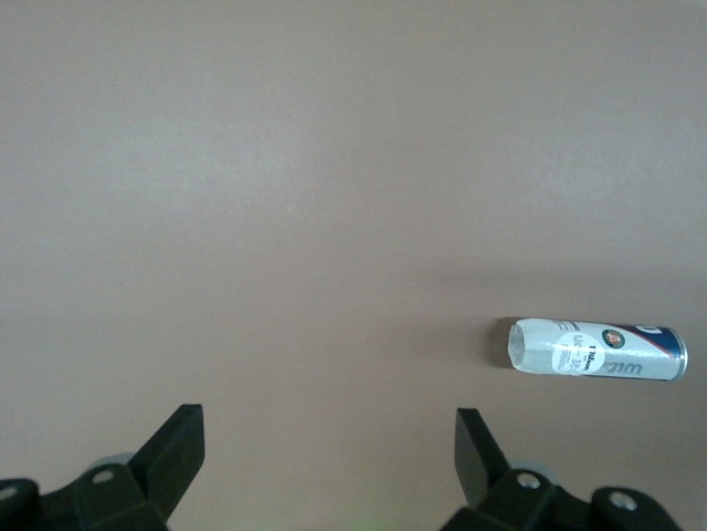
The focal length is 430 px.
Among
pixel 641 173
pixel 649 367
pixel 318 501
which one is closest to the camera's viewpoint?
pixel 649 367

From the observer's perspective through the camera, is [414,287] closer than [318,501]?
Yes

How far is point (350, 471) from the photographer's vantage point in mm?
653

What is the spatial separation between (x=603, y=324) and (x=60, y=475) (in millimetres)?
830

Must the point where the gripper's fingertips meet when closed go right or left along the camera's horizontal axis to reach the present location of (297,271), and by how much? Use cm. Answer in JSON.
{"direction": "left", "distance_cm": 7.4}

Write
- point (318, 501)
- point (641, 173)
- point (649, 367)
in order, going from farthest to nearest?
point (318, 501), point (641, 173), point (649, 367)

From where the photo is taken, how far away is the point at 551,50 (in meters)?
0.571

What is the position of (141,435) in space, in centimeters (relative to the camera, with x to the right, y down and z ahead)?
(-32.5, 24.9, 64.1)

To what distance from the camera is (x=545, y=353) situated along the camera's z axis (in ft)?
1.816

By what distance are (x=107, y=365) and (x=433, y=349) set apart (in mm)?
480

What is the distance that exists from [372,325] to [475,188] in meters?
0.242

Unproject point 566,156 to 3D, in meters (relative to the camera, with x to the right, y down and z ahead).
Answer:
(0.291, -0.158, 0.591)

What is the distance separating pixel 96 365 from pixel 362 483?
436 mm

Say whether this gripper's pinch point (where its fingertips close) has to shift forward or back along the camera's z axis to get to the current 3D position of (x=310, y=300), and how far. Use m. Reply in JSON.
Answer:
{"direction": "forward", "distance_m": 0.451}

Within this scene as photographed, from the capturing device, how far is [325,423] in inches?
25.26

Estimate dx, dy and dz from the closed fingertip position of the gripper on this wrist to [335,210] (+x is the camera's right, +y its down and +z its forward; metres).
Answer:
(-0.020, -0.145, 0.433)

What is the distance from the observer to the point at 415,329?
62.3cm

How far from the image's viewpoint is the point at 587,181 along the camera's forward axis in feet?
1.958

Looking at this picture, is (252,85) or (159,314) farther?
(159,314)

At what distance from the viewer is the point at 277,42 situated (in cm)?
56.7

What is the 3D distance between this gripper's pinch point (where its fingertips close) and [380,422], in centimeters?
50.8

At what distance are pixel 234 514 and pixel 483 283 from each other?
0.521 meters

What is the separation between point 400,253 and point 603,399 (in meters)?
0.382

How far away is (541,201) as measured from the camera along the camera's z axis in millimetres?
600

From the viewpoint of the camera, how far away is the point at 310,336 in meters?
0.622

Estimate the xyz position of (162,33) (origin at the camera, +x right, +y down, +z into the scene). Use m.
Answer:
(-0.258, -0.314, 0.564)

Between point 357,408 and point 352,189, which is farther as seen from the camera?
point 357,408
